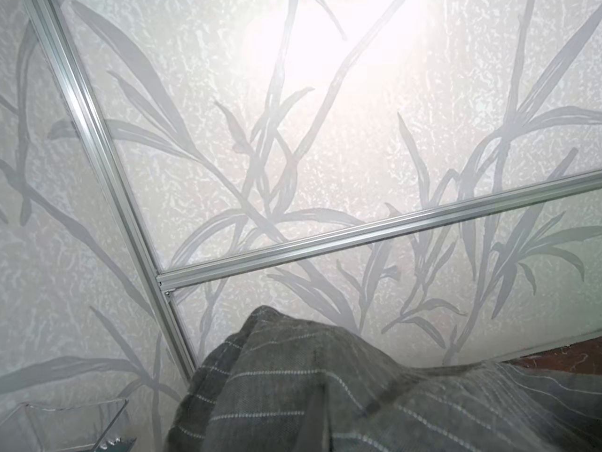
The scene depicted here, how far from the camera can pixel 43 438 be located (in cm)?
42.4

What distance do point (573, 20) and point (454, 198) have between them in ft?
1.25

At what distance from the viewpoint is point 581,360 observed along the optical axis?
2.185ft

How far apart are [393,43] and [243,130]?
0.32m

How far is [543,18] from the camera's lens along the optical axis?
55.6cm

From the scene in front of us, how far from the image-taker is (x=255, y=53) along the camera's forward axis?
1.942 feet

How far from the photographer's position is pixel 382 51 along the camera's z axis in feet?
1.92

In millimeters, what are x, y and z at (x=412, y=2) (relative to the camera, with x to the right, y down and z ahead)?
(206, -382, 558)

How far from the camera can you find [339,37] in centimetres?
58.0

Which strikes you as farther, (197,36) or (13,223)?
(197,36)

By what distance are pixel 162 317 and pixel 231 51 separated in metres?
0.52

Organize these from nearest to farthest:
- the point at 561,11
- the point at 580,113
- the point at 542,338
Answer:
the point at 561,11 < the point at 580,113 < the point at 542,338

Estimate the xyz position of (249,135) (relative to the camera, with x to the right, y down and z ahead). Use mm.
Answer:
(-97, -165, 635)

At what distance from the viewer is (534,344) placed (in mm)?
760

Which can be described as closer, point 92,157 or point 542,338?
point 92,157

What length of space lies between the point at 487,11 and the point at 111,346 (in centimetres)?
87.6

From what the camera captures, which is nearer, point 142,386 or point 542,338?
point 142,386

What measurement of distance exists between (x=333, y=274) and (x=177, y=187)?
1.205ft

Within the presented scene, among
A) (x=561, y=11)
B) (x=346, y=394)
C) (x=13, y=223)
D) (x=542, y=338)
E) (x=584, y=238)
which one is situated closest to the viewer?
(x=346, y=394)

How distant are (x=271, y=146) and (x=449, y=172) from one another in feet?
1.24

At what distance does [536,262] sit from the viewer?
702mm

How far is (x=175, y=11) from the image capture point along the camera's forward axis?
0.58 meters

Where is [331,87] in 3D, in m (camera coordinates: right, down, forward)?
(0.062, -0.248, 0.606)
